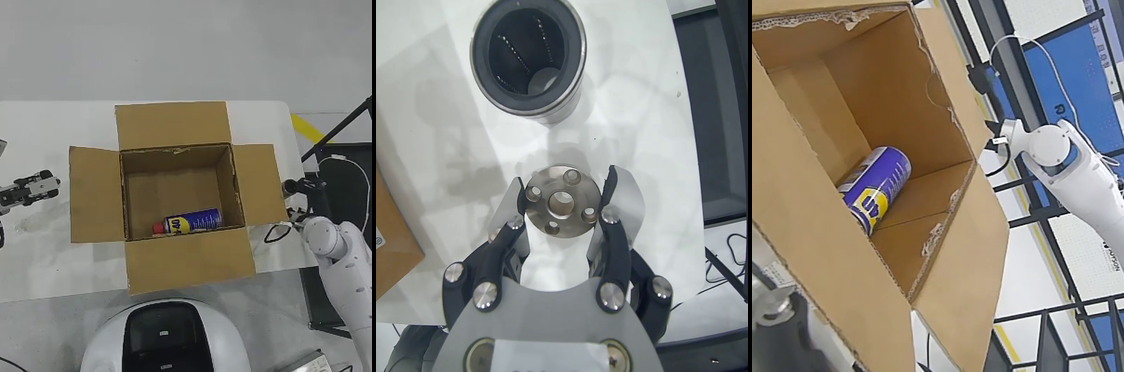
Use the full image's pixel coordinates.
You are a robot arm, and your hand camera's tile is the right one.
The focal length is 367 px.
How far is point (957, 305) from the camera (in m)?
0.360
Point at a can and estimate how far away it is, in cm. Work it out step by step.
Location: (874, 183)
Edge pixels: (853, 172), (895, 200)
Apparent size = √((895 − 853)² + (200 − 172)²) = 50 px
Physical size ≈ 6.1 cm
Depth = focal length × physical size / apparent size = 367 × 6.1 / 50 = 44.8 cm
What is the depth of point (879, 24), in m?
0.471
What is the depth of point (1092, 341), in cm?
367.1
